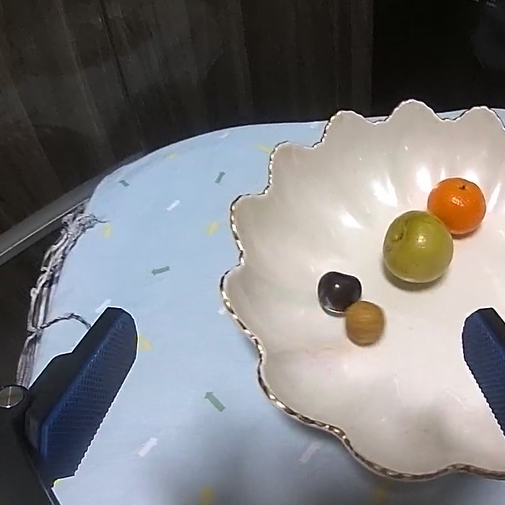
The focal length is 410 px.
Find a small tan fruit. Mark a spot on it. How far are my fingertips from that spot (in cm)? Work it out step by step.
Where the fingertips would meet: at (294, 304), depth ≈ 13.1 cm
Small tan fruit: at (364, 325), depth ≈ 22.9 cm
Forward = object depth - fingertip depth = 22.9 - 13.1 = 9.8 cm
Right of the fingertips ≈ 4.0 cm
Down from the fingertips ≈ 3.9 cm
Distance = √(forward² + right² + down²) = √(9.8² + 4.0² + 3.9²) = 11.3 cm
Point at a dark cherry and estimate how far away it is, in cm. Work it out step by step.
Position in the image: (340, 292)
Edge pixels: (333, 315), (343, 273)
Apparent size = √((343 - 333)² + (315 - 273)²) = 43 px
True size ≈ 2.8 cm
Distance = focal length · true size / apparent size = 410 · 2.8 / 43 = 26.7 cm
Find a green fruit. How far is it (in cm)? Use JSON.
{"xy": [418, 247], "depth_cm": 25.0}
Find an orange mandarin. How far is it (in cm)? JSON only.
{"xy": [457, 205], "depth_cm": 28.4}
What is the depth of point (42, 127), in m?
0.39
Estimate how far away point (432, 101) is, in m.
0.61
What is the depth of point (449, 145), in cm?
32.3
